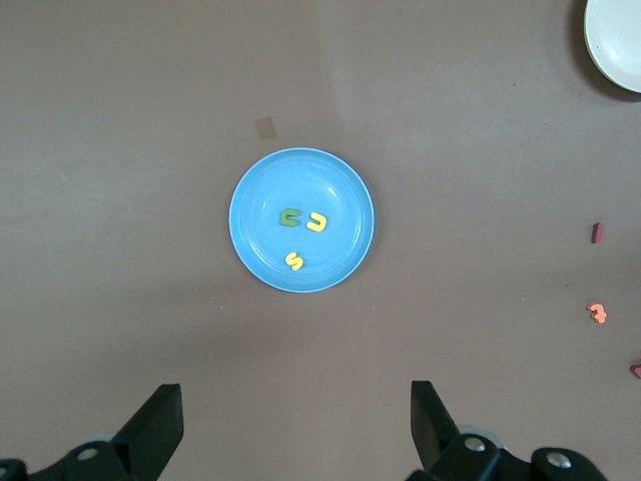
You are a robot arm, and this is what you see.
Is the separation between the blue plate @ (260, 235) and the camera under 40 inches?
Yes

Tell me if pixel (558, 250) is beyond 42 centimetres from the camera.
Yes

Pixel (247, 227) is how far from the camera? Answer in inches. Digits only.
21.4

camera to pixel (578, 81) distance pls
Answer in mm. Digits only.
524

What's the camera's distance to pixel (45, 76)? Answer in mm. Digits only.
534

